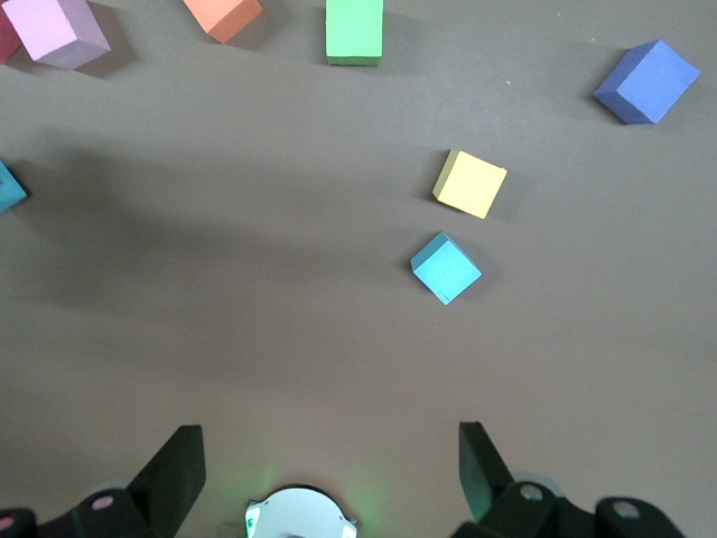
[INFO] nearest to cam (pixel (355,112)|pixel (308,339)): Pixel (355,112).
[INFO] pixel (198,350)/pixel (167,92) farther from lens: Pixel (198,350).
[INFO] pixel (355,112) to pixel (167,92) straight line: 23.8 centimetres.
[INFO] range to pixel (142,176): 57.2 centimetres.
